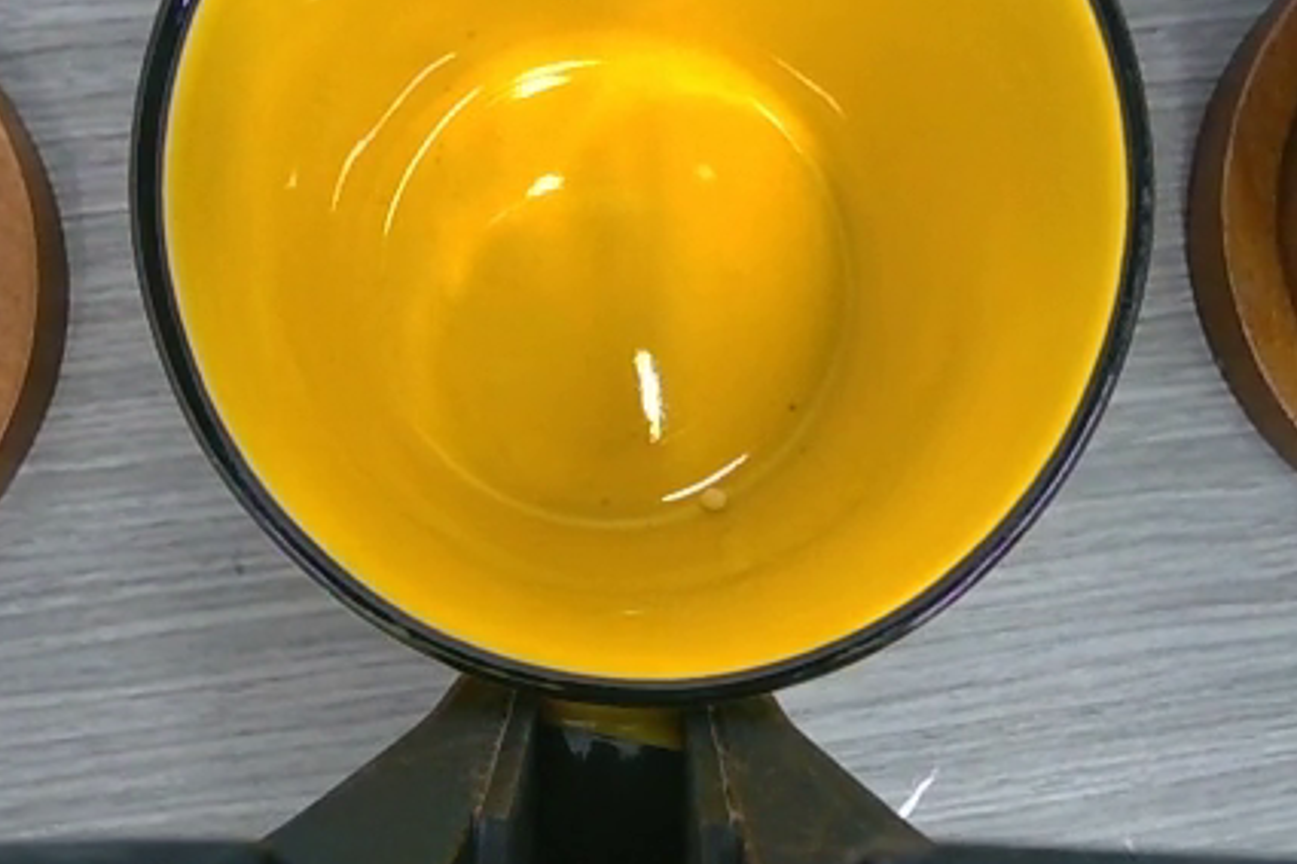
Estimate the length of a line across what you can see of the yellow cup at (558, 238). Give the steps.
True size: about 8.0 cm
Endpoints: (138, 238), (1145, 238)
Size in the image = 1145 - 138 = 1007 px
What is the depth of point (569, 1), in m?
0.120
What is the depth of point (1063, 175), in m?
0.100
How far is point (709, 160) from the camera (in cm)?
13.1
